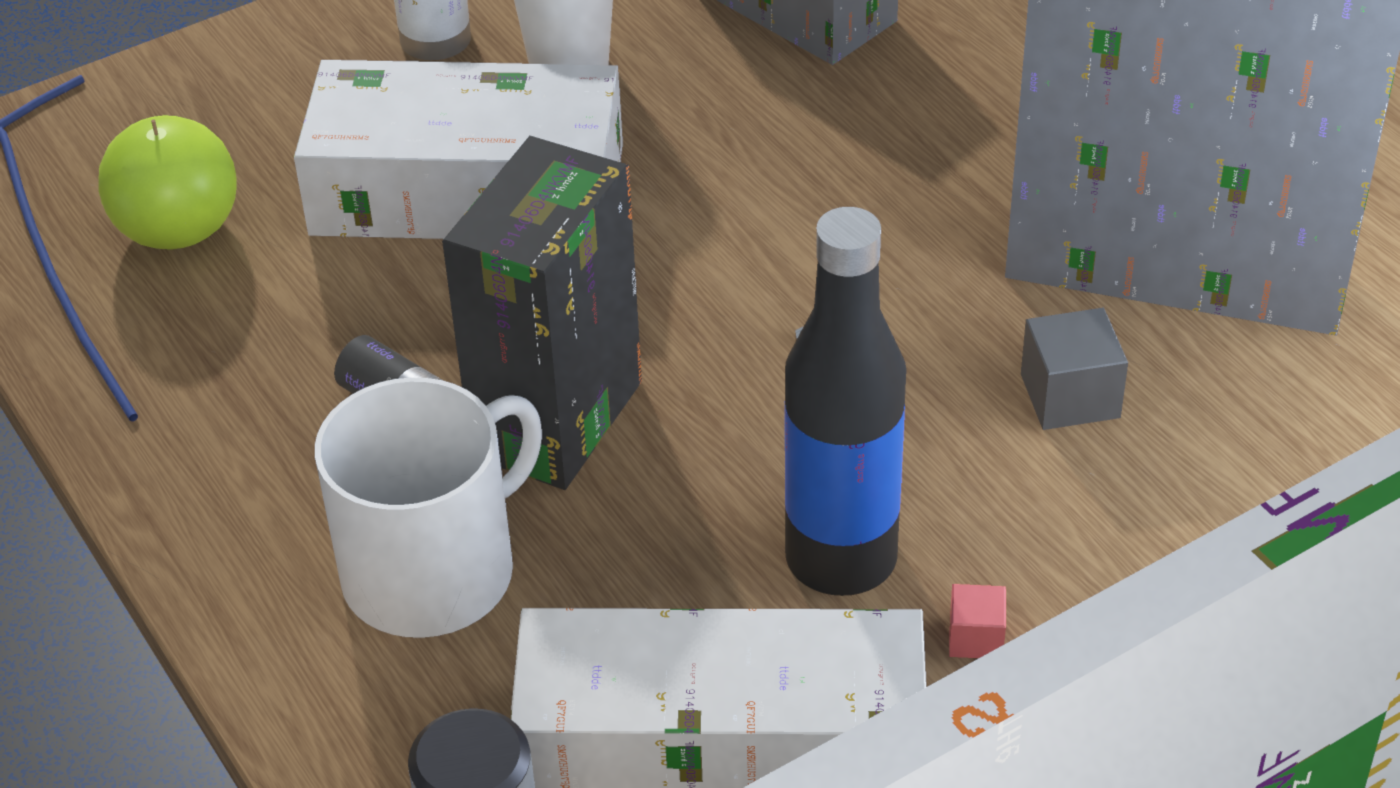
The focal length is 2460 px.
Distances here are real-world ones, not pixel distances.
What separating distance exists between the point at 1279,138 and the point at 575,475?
0.425 meters

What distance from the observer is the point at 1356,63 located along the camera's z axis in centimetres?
128.6

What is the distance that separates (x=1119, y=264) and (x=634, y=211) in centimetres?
29.8

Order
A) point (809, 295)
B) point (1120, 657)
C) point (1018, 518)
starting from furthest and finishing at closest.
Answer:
1. point (809, 295)
2. point (1018, 518)
3. point (1120, 657)

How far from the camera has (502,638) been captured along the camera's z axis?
4.194 feet

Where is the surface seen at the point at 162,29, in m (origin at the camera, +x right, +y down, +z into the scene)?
(-0.619, -0.420, 2.832)

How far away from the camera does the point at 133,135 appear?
4.790ft

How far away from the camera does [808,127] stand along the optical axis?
61.59 inches

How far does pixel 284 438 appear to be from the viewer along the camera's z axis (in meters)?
1.384

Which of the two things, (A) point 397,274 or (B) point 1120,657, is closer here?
(B) point 1120,657

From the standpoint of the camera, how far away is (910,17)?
1.643m

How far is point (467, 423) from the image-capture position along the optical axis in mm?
1280

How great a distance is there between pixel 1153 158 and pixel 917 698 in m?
0.775

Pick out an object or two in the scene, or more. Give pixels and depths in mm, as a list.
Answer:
- box [702,689]: 1171 mm
- bottle [844,419]: 1198 mm

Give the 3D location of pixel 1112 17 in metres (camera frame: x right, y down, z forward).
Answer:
(0.219, -0.200, 1.309)

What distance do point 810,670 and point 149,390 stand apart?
458 millimetres

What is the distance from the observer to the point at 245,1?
286.6 cm

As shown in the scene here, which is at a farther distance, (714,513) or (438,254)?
(438,254)
